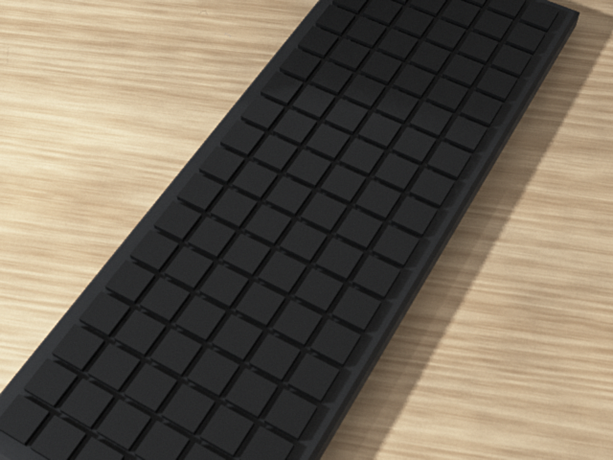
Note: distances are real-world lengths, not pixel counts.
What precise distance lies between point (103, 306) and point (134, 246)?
3.5 centimetres

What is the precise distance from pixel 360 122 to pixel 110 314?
158 mm

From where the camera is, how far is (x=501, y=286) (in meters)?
0.451

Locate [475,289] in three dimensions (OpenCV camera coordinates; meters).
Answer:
(0.078, 0.028, 0.450)

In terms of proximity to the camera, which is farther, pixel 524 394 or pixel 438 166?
pixel 438 166

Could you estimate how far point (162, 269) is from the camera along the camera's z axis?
44.1 cm

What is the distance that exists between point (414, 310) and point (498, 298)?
0.130ft

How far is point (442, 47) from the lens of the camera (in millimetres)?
516

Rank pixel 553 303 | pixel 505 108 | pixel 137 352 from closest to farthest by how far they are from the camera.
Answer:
pixel 137 352, pixel 553 303, pixel 505 108

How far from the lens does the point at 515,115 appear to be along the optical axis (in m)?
0.491

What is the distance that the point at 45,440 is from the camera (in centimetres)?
39.3

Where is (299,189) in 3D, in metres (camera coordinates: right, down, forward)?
(-0.003, -0.019, 0.462)

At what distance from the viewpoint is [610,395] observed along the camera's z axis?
0.420 metres

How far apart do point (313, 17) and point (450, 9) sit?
0.075 metres

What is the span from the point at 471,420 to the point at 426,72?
0.186 m

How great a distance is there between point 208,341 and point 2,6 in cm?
26.0

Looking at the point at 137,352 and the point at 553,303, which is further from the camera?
the point at 553,303

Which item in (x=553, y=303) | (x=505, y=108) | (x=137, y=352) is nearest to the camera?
(x=137, y=352)

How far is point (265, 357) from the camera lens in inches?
16.25

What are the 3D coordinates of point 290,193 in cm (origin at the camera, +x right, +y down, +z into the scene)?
(-0.8, -1.8, 46.1)

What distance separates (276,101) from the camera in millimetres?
496

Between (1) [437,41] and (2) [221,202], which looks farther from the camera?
(1) [437,41]

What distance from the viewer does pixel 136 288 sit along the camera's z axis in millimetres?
432
